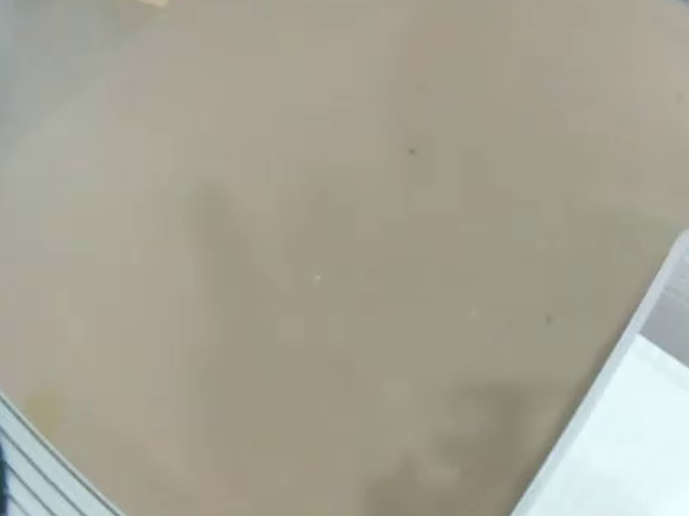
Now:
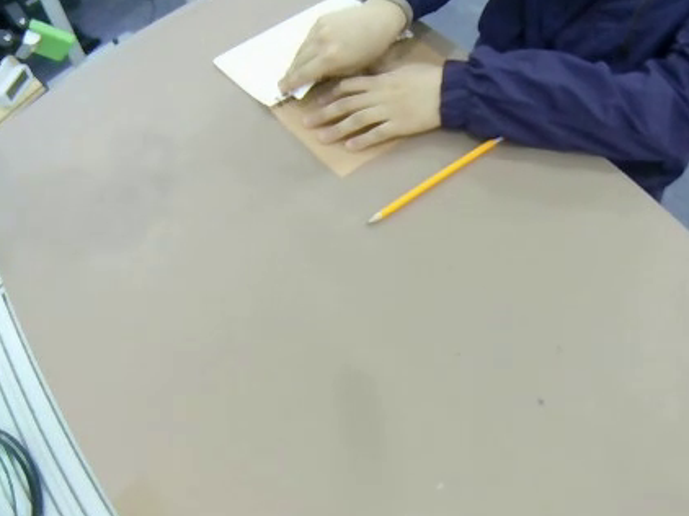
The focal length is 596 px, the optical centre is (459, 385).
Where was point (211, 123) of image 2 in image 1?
[33, 16]
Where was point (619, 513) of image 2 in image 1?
[536, 254]
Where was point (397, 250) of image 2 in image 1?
[226, 50]
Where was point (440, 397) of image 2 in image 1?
[298, 181]
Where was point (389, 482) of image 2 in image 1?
[264, 289]
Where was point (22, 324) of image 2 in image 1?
out of view
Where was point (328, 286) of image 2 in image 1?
[164, 112]
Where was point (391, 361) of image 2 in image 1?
[239, 162]
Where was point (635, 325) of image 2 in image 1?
[511, 42]
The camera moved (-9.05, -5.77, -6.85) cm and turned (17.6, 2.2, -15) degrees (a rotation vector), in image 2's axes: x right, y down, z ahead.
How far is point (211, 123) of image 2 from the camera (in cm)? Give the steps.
In image 1: (33, 16)
Lens distortion: too large to triangulate
Estimated depth ≈ 59.2 cm
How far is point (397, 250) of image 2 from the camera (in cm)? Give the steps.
In image 1: (226, 50)
Lens distortion: too large to triangulate
Estimated depth ≈ 54.5 cm
